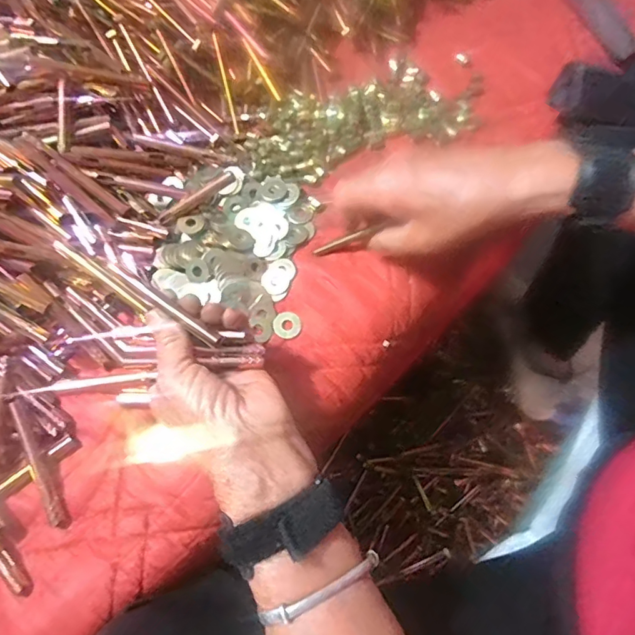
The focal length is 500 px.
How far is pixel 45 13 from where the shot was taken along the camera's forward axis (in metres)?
0.401

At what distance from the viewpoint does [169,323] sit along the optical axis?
0.316 metres

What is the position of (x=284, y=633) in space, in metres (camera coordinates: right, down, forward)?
(-0.016, 0.158, 0.250)

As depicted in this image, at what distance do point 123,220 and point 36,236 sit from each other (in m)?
0.065

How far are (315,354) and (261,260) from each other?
0.091m

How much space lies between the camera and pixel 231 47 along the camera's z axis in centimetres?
46.5

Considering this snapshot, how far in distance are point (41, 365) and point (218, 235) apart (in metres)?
0.167

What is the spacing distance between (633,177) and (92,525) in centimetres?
40.8

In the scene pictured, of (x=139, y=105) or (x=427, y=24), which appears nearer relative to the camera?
(x=139, y=105)

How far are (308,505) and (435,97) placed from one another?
38.1 cm

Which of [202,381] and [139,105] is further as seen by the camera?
[139,105]

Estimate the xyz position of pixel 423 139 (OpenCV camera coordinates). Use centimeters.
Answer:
(9.6, -16.1, 45.1)

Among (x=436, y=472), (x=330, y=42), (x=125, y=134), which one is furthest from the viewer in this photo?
(x=436, y=472)

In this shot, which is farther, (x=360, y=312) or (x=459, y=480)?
(x=459, y=480)

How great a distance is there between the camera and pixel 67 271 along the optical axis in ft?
1.273

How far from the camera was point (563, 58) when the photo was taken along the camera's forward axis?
1.569 feet

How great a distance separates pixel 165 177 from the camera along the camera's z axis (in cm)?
43.7

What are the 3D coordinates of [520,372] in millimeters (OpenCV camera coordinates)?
(305, 83, 750)

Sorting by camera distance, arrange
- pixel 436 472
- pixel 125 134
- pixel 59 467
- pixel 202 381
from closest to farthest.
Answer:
1. pixel 202 381
2. pixel 59 467
3. pixel 125 134
4. pixel 436 472

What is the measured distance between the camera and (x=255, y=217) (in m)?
0.423

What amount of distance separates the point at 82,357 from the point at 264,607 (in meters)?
0.239

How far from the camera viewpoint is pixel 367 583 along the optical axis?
0.272 m

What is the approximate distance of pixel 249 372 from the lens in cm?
32.3
